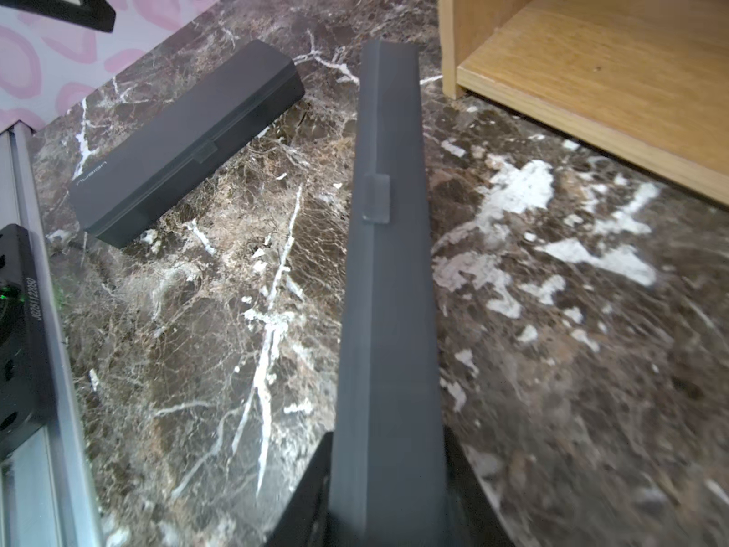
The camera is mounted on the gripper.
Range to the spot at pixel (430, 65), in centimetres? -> Roughly 24.1 centimetres.
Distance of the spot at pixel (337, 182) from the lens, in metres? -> About 0.214 metres.
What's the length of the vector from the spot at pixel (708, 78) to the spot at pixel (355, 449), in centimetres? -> 23.0 centimetres
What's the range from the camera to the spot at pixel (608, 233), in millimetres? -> Roughly 148 millimetres.
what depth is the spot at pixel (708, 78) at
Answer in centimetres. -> It's about 14.6 centimetres away.
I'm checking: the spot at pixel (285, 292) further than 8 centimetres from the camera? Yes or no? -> Yes.
